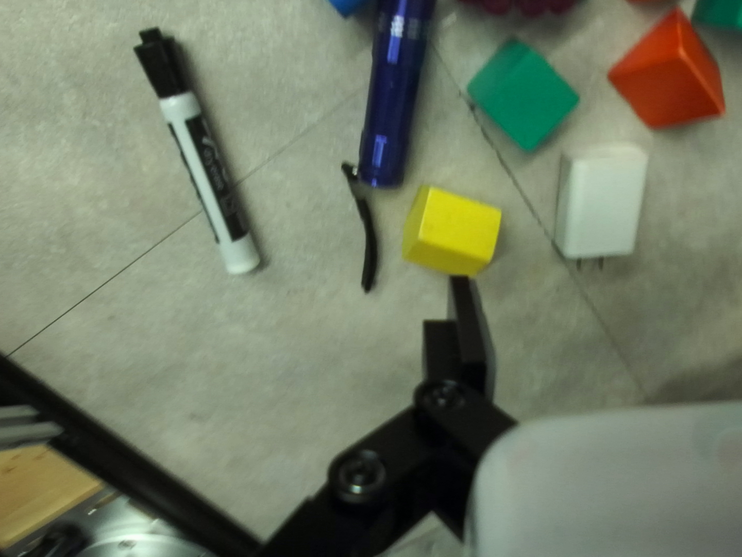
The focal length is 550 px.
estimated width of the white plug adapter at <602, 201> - 4.3 centimetres.
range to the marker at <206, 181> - 26.9 centimetres.
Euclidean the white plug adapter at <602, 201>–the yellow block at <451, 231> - 8.1 centimetres.
